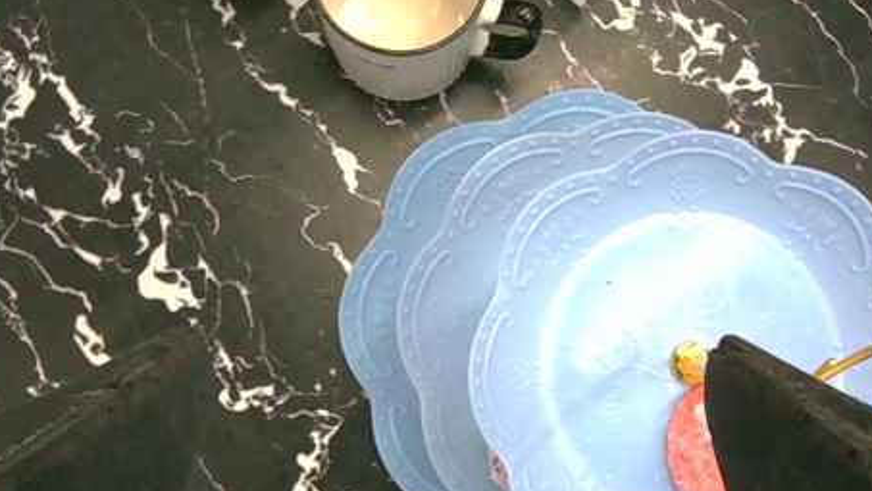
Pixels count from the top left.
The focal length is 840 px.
Question: Which sideways direction should the gripper take to stay clear of the red donut? Answer in JSON.
Answer: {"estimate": "left"}

Question: can you tell me if the white mug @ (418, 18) is down or up from the red donut in the picture? Answer in JSON.
Answer: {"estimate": "up"}

Question: Which direction, right or left, gets the white mug over to the red donut? Answer in JSON.
Answer: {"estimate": "right"}

Question: When the red donut is the comparison point, does the white mug sit closer to the camera or farther from it? Answer in JSON.
Answer: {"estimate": "farther"}

